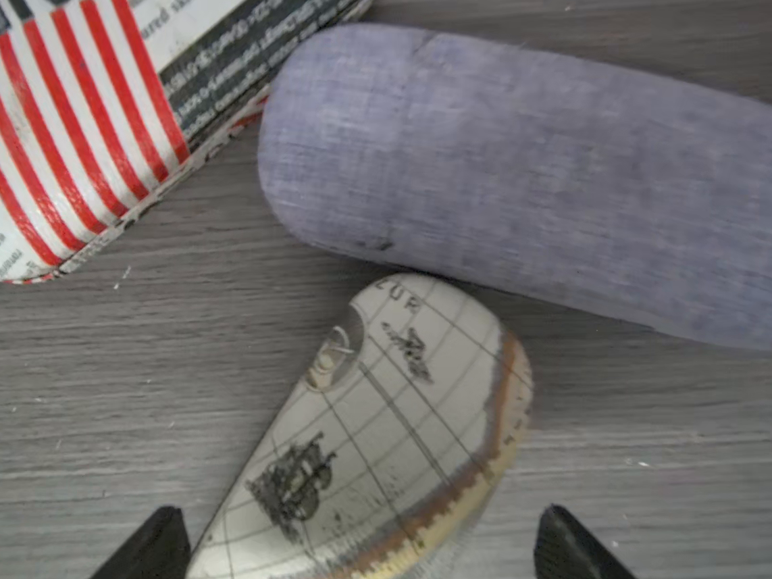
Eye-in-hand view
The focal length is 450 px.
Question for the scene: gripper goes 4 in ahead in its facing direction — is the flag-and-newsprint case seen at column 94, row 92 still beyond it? no
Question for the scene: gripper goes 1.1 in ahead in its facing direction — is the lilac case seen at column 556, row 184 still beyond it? yes
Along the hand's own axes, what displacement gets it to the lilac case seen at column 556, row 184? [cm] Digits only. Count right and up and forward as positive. +4.6, +5.5, +4.9
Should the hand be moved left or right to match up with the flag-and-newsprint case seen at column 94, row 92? left
